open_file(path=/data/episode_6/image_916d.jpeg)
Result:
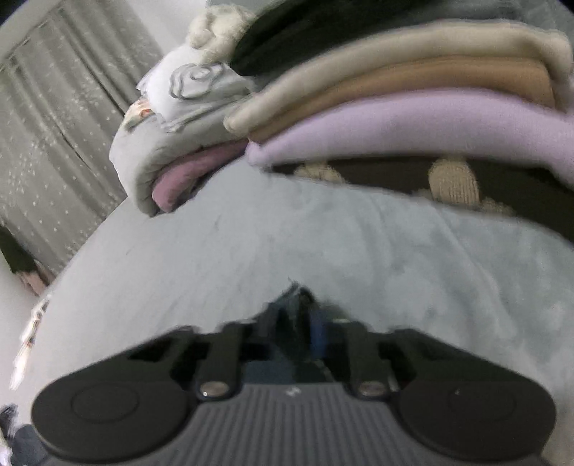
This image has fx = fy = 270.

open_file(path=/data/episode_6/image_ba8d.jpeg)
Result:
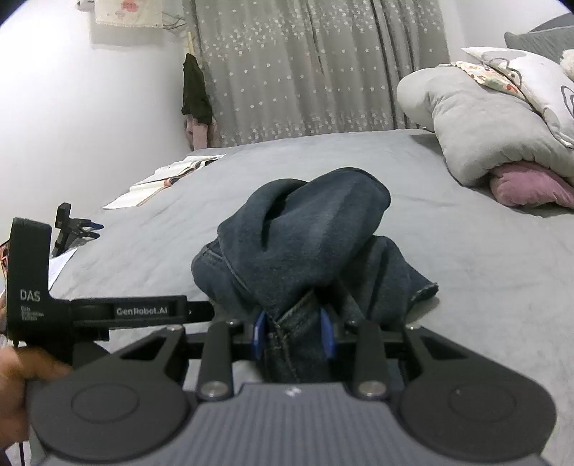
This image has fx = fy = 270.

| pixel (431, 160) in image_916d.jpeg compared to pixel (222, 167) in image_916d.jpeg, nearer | pixel (431, 160) in image_916d.jpeg |
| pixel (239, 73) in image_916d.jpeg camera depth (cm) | 25.0 |
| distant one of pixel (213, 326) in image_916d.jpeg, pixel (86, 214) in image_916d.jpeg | pixel (86, 214) in image_916d.jpeg |
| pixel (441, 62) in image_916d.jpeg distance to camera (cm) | 13.0 |
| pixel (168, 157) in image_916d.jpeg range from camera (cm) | 51.9 |
